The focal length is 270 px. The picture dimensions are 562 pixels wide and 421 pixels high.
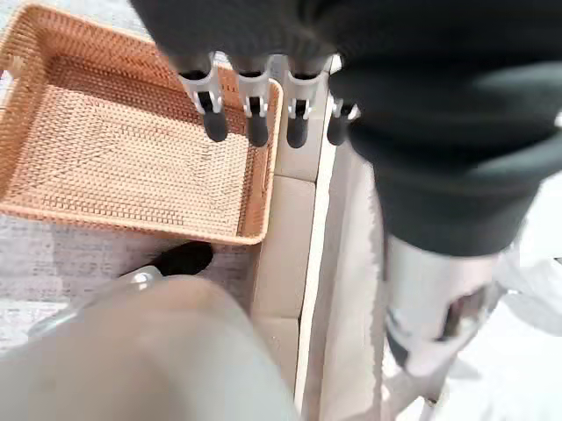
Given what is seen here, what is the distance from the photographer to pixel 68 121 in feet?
1.563

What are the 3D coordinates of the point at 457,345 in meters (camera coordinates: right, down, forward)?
(0.052, 0.036, 0.084)

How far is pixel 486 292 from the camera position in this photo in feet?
0.260

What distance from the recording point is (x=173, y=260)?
591 millimetres

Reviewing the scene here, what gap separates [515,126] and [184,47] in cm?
8.2

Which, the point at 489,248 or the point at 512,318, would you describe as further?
the point at 512,318

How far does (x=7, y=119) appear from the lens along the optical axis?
40.2 cm

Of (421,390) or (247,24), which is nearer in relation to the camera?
(247,24)

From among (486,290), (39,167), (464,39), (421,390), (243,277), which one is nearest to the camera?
(464,39)

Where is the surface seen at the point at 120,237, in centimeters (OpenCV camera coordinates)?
(-33.9, 2.3, 56.2)

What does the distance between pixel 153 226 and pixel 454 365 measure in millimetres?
443

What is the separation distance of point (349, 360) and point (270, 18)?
1.289ft

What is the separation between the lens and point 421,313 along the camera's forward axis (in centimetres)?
8.0

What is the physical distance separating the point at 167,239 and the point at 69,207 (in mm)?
179

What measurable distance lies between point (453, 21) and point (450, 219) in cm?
3.8

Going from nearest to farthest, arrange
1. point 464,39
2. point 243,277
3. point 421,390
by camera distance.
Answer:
point 464,39 < point 421,390 < point 243,277

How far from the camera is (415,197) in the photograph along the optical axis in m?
0.064

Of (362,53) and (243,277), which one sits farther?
(243,277)

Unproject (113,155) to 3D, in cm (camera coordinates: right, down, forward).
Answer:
(-31.4, -12.8, 49.9)

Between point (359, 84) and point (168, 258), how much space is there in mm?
600

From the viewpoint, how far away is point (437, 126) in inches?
2.13

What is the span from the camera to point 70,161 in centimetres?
47.1

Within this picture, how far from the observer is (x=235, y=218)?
22.28 inches
